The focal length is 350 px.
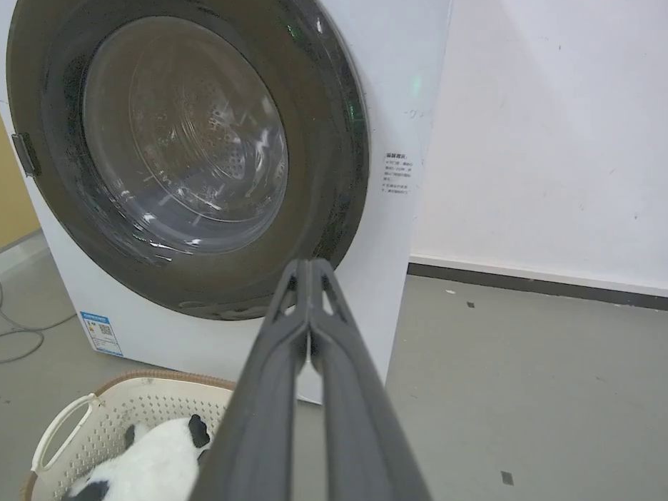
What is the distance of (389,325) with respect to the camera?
1.689 feet

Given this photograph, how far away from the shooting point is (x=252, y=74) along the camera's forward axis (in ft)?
1.276

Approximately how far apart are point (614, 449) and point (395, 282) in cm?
54.3

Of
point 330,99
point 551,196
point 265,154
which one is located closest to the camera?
point 330,99

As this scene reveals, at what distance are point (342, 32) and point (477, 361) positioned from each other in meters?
0.715

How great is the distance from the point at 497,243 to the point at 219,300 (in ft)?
2.496

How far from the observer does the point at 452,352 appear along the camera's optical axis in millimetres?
818

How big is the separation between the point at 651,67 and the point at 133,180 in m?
1.013

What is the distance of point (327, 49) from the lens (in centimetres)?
30.8

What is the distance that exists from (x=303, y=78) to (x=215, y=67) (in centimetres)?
14.1

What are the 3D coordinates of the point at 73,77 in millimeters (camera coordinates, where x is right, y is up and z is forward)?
(-328, 220, 405)

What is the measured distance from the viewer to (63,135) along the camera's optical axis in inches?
17.43

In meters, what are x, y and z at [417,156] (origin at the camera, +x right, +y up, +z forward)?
(0.089, 0.102, 0.387)

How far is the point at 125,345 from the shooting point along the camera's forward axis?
0.672 metres

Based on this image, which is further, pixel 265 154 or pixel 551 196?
pixel 551 196

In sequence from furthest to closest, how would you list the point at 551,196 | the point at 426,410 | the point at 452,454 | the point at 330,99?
the point at 551,196 → the point at 426,410 → the point at 452,454 → the point at 330,99

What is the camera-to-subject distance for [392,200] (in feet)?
1.370

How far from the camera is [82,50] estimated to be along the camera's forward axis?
0.383 metres

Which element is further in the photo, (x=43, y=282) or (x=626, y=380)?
(x=43, y=282)

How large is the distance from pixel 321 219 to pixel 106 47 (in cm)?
33.4

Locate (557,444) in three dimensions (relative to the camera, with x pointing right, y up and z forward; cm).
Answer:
(39.6, -34.5, 64.0)

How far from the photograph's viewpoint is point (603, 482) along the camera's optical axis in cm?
58.3
